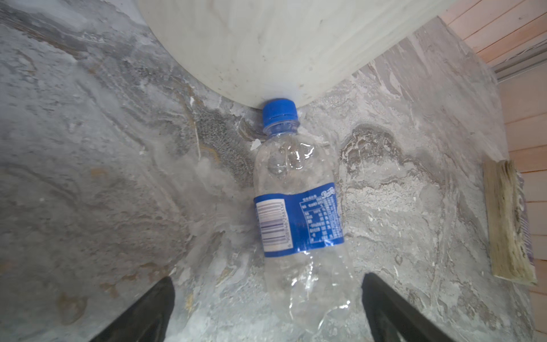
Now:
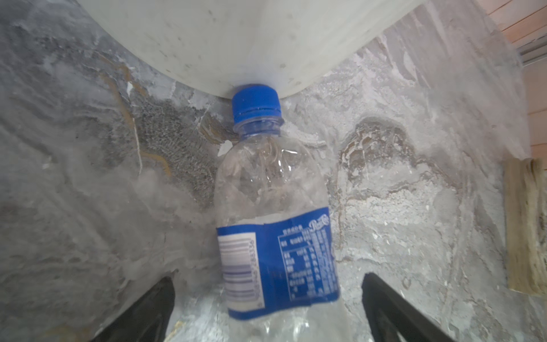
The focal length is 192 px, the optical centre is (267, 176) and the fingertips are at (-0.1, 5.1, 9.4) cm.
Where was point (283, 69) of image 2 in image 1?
[301, 88]
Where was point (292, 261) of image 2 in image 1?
[310, 216]
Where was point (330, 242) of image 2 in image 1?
[337, 207]
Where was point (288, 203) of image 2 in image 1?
[305, 181]
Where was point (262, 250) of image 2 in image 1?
[289, 211]
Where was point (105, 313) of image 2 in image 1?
[178, 257]
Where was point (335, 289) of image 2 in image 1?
[341, 236]
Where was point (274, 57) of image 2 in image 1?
[296, 80]
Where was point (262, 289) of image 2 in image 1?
[291, 235]
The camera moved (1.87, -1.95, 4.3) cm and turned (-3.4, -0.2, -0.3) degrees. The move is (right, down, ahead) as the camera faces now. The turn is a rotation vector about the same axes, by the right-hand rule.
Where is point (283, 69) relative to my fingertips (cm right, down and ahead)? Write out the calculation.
In image 1: (301, 88)
Lens distortion: small
Corrected for the turn = (301, 88) rotated by (3.4, 0.2, 0.3) degrees = (303, 74)
Shift in x = 303 - 283 = 20 px
Pixels from centre = 303 - 267 = 36 px
Depth = (focal length * move right - pixels from centre * move ahead) / shift = (192 * 1.87 - 36 * 4.3) / 20 = (359.04 - 154.8) / 20 = 204.24 / 20 = 10.2 cm
Right of the camera ≈ 0.8 cm
Down from the camera ≈ -5.3 cm
Offset = (right, down, depth) - fingertips = (0.8, -5.3, 10.2) - (-0.1, 5.1, 9.4) = (0.9, -10.4, 0.8) cm
Between the fingers? no
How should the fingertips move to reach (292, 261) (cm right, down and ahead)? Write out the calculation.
In image 1: (310, 216)
Lens distortion: small
Corrected for the turn = (310, 216) rotated by (3.4, 0.2, 0.3) degrees = (310, 204)
Shift in y = 204 - 261 = -57 px
Pixels from centre = 204 - 176 = 28 px
Depth = (focal length * move down - pixels from centre * move ahead) / shift = (192 * (-1.95) - 28 * 4.3) / (-57) = (-374.4 - 120.4) / (-57) = -494.8 / (-57) = 8.7 cm
Right of the camera ≈ 1.1 cm
Down from the camera ≈ 3.6 cm
Offset = (right, down, depth) - fingertips = (1.1, 3.6, 8.7) - (-0.1, 5.1, 9.4) = (1.2, -1.5, -0.7) cm
Between the fingers? maybe
